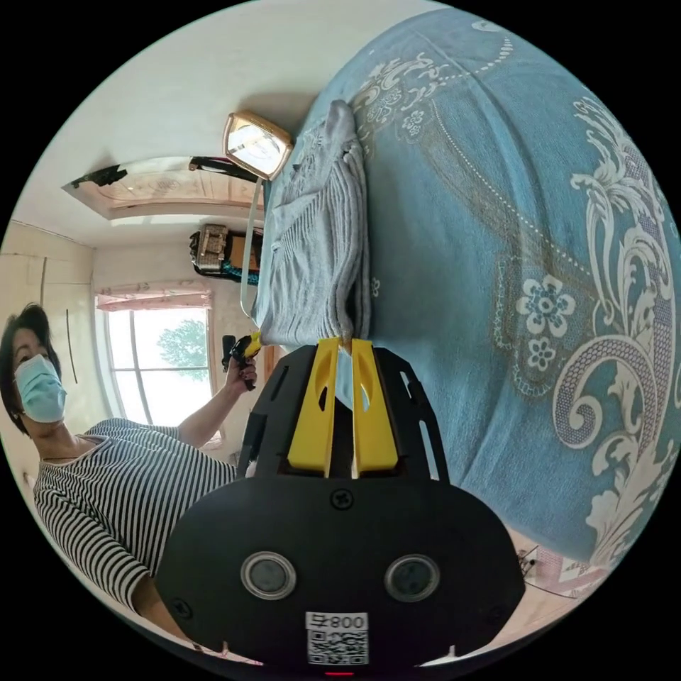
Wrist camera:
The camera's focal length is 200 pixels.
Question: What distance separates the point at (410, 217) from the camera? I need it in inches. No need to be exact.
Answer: The depth is 7 inches.

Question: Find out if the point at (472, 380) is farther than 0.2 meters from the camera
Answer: no

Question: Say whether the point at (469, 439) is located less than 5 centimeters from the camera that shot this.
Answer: no

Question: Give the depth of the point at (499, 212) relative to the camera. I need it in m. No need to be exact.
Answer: It's roughly 0.09 meters from the lens.

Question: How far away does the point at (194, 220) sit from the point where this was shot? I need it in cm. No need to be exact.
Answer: Approximately 150 centimeters.

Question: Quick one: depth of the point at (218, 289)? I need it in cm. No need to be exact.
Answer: I'd say 249 centimeters.

